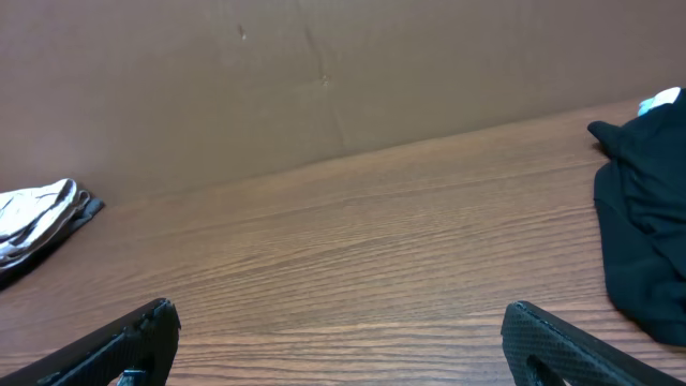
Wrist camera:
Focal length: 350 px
How far is the black garment at column 641, row 178 beyond where the jaws currently end, along the gripper axis?
Options: 15.9cm | 9.9cm | 25.6cm | 41.2cm
Answer: 25.6cm
Horizontal alignment with the black garment at column 641, row 178 requires moving which way, left or right?
Options: right | left
Answer: right
